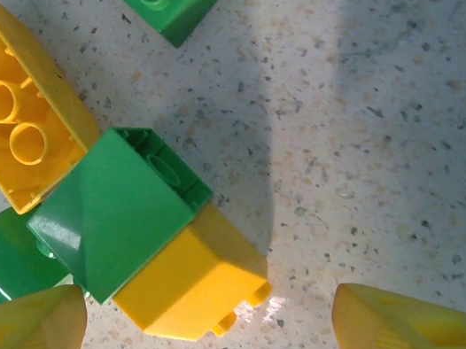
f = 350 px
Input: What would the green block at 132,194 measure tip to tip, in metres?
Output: 0.047 metres
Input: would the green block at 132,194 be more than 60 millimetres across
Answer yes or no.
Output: No
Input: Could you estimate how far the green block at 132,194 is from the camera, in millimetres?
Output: 89 millimetres
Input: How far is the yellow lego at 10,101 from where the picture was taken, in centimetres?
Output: 10.8 centimetres
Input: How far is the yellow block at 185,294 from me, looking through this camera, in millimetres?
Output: 90 millimetres
